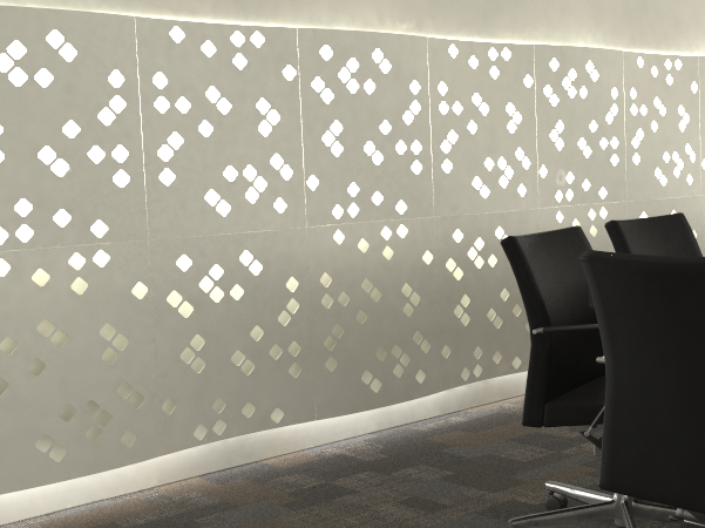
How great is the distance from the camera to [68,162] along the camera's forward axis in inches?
114

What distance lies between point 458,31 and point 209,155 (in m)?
1.28

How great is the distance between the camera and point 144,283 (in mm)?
3053

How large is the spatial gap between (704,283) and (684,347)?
0.14 metres

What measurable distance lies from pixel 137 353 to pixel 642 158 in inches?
103

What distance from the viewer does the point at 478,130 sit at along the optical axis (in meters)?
3.97

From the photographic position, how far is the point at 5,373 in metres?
2.78

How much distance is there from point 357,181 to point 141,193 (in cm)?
85

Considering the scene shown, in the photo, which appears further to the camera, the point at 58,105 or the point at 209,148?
the point at 209,148

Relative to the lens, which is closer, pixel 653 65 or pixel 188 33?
pixel 188 33

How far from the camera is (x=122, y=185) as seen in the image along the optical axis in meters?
3.06

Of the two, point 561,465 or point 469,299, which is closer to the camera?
point 561,465

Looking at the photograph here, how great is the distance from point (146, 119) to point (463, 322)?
5.18 feet

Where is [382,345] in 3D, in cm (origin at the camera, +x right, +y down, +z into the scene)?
(11, 29, 367)

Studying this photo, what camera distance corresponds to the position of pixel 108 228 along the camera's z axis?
2984 mm

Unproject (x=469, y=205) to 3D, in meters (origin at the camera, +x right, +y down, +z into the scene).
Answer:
(0.44, -0.22, 3.93)

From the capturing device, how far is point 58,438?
2871 millimetres

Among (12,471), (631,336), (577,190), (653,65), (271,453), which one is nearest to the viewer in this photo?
(631,336)

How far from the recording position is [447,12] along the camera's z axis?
155 inches

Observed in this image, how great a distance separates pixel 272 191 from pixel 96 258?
625mm

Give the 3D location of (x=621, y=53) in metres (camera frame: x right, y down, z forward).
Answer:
(1.16, -0.91, 4.54)

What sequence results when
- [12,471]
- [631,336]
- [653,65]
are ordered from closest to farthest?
[631,336]
[12,471]
[653,65]

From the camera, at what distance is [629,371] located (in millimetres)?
1886
